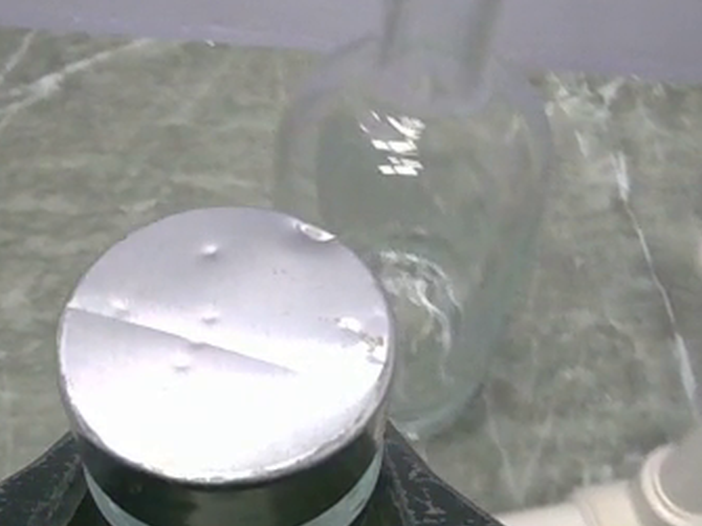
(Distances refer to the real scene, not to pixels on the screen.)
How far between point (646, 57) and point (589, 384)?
8.11 inches

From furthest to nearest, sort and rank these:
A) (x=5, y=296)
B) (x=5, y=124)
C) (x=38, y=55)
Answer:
(x=38, y=55) > (x=5, y=124) > (x=5, y=296)

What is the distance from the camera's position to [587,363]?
41.2 centimetres

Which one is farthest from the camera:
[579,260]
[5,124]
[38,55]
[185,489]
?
[38,55]

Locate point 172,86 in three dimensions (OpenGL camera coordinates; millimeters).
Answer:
(-98, 96, -497)

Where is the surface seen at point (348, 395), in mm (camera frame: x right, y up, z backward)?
(0, -13, -85)

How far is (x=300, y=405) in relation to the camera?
8.4cm

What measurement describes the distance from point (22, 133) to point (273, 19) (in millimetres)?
152

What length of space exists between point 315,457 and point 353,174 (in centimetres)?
20.8

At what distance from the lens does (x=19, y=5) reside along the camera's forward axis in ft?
1.693

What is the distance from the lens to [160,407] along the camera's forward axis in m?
0.084

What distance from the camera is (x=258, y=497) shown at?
3.26 inches

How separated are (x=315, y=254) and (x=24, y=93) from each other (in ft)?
1.452

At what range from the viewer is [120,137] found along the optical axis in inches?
18.68

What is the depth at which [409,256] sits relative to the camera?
299mm

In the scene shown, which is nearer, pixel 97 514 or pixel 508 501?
pixel 97 514

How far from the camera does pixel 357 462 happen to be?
8.9 centimetres

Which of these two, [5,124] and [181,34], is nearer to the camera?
[5,124]

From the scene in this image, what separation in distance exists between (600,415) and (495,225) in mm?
144

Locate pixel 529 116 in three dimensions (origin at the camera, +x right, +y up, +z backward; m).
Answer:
(0.055, 0.046, -0.291)

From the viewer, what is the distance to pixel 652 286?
438 millimetres

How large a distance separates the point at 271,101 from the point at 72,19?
13.1cm
